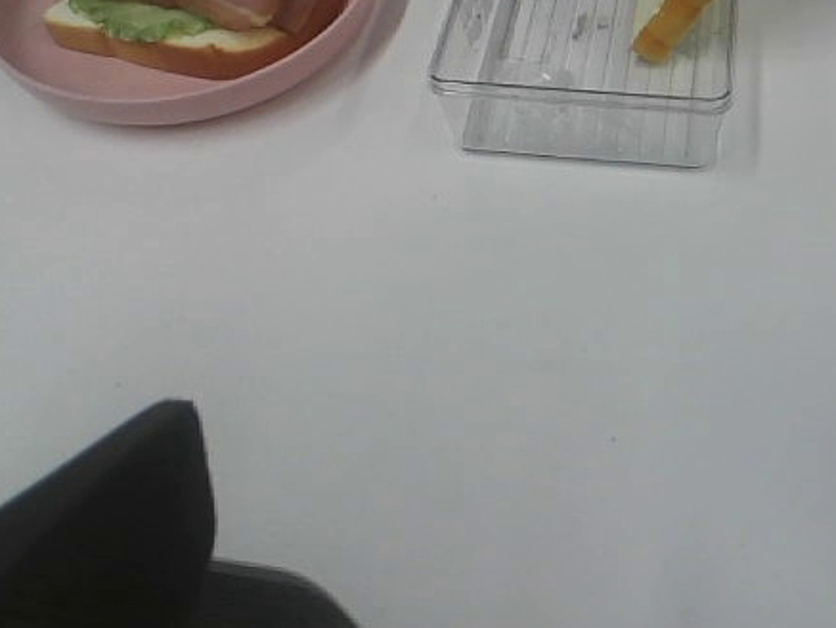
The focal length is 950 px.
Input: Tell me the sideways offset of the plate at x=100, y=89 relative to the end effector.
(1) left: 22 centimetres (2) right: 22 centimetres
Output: 1
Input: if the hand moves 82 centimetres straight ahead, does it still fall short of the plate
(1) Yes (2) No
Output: 2
